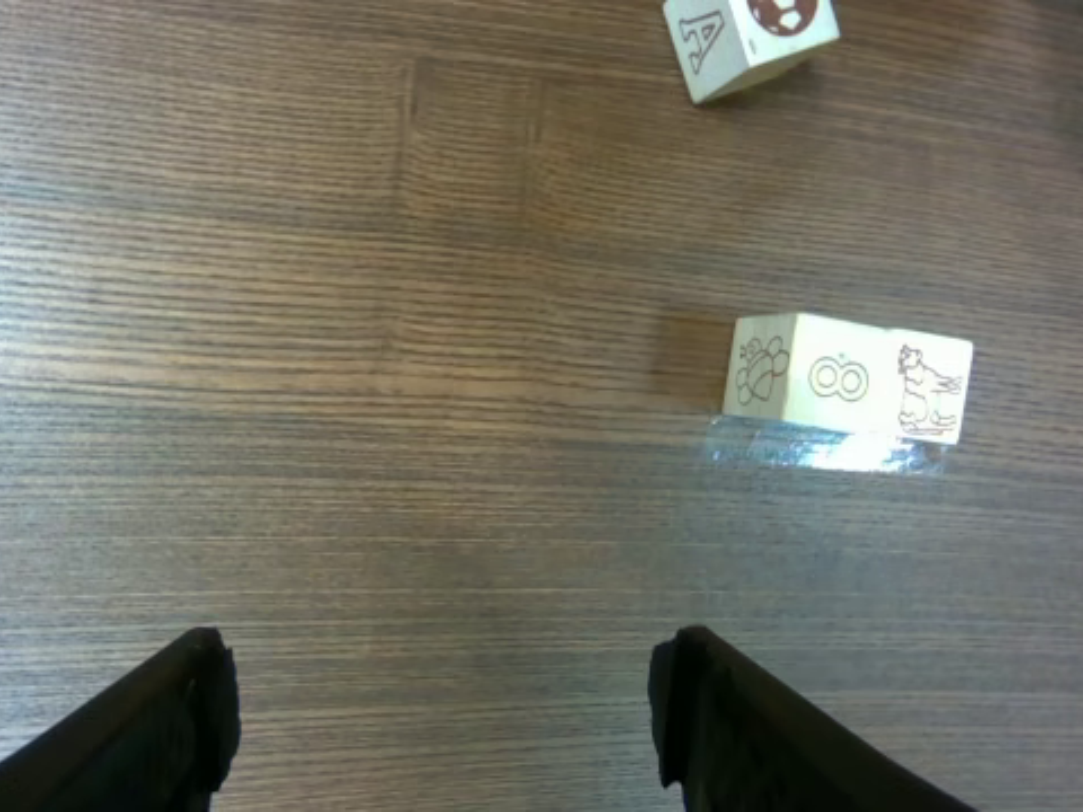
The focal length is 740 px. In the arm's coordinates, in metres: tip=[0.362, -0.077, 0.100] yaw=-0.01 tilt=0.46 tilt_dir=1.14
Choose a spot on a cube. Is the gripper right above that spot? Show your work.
Cube: at (842, 375)
Spot straight below the gripper: (371, 513)
Offset right in the image ~ 0.126 m
Offset up in the image ~ 0.039 m
Image right, in the arm's axes = (cos(yaw), sin(yaw)) = (cos(-0.01), sin(-0.01)) = (1.000, -0.010)
Image up, in the arm's axes = (-sin(yaw), cos(yaw)) = (0.010, 1.000)
Move = offset right * image right + offset up * image up = 0.126 * (1.000, -0.010) + 0.039 * (0.010, 1.000) = (0.126, 0.038) m
New position = tip + move = (0.362, -0.077) + (0.126, 0.038) = (0.488, -0.039) m
Length of the move = sqrt(0.126**2 + 0.038**2) = 0.132 m
Lined up (within 0.02 m)? 0.132 >= 0.02, so no
